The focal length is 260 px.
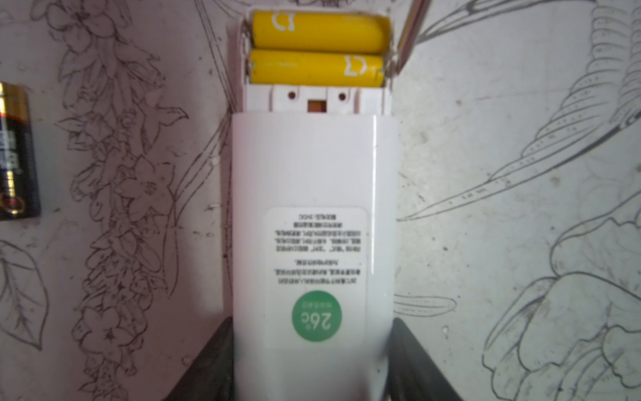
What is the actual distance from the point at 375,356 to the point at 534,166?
90mm

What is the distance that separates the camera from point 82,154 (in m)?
0.090

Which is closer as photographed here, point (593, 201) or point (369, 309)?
point (369, 309)

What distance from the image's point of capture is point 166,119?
0.091m

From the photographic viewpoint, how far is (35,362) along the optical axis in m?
0.095

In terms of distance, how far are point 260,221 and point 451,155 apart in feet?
0.245

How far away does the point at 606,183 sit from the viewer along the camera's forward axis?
0.104m

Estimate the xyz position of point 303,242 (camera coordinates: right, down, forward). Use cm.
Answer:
(-0.5, 1.2, 7.8)

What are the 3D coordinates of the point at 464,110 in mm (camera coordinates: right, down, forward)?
(55, -32, 98)

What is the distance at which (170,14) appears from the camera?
88 mm

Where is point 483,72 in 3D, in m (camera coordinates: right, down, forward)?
(0.062, -0.046, 0.097)

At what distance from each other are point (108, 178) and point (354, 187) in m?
0.089

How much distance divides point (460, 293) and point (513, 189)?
0.043m

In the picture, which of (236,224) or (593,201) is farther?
(593,201)

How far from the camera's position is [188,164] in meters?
0.093

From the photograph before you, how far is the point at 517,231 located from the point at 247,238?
0.336 ft

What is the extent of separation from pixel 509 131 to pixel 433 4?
0.053 meters

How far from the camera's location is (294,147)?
0.249ft

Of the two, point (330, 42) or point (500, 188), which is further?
point (500, 188)

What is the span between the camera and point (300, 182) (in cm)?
7.7

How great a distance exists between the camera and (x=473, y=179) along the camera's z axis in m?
0.101
